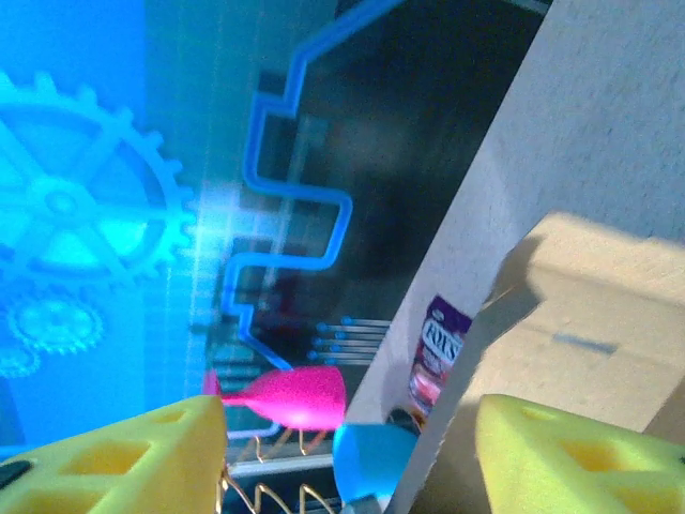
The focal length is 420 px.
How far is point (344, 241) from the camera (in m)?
0.604
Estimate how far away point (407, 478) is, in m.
0.297
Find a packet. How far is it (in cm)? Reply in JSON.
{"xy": [441, 349], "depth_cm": 54.0}
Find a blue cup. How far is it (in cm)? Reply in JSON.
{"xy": [375, 454], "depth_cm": 44.5}
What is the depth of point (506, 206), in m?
0.493
